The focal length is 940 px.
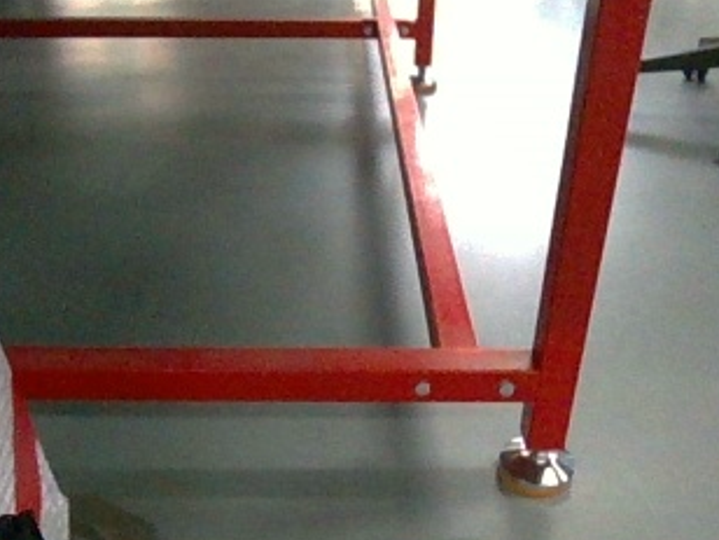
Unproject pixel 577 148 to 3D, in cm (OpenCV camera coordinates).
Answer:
(17.8, -9.9, 78.1)

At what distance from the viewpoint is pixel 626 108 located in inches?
30.11

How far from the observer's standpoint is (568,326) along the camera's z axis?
2.837 ft

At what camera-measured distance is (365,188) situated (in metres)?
1.660

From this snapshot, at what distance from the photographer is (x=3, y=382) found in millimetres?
662

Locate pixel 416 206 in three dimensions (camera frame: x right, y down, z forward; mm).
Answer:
(72, -80, 1213)

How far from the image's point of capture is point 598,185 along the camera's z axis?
79.5 centimetres

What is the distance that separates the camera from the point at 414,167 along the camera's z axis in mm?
1337

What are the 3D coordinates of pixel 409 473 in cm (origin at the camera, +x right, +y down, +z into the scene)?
(5.2, 21.4, 97.4)

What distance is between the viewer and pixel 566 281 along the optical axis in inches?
33.11

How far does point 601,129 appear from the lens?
0.770 m

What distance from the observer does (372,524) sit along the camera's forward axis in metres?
0.907
